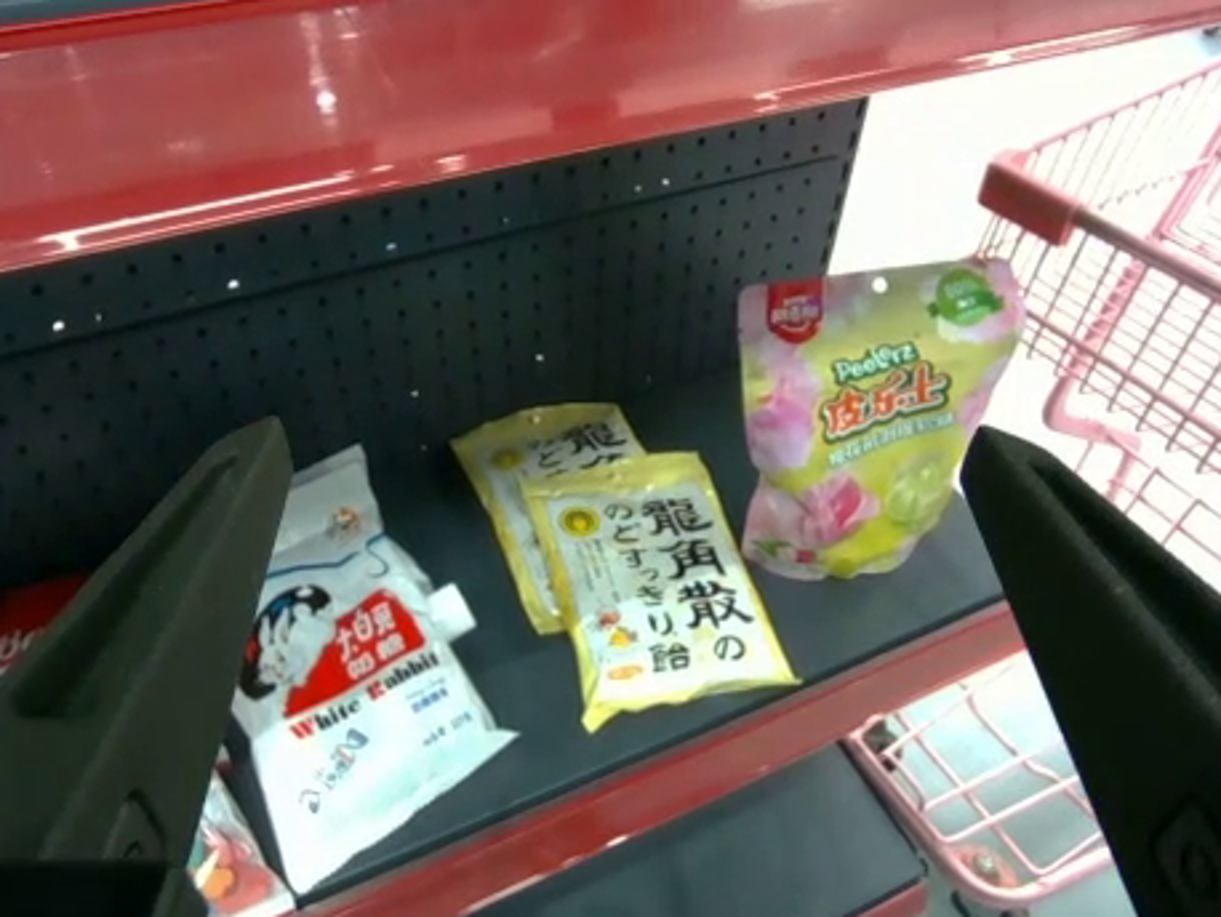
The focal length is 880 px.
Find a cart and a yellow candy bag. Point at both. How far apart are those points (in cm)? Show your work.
Cart: pixel (1203, 233), depth ≈ 78.9 cm
Yellow candy bag: pixel (665, 614), depth ≈ 54.2 cm
Gap in the image plane ≈ 59.9 cm
Depth gap = 78.9 - 54.2 = 24.7 cm
Distance = √(gap in the image plane² + depth gap²) = √(59.9² + 24.7²) = 64.8 cm
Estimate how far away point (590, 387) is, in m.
0.699
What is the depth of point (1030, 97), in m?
0.707
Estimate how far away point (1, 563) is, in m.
0.575
